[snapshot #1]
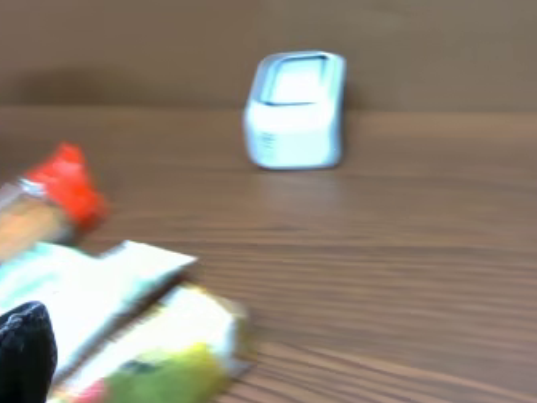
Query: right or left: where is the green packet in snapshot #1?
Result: left
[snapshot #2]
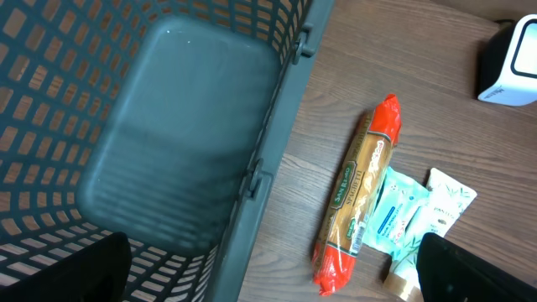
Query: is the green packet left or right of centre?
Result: right
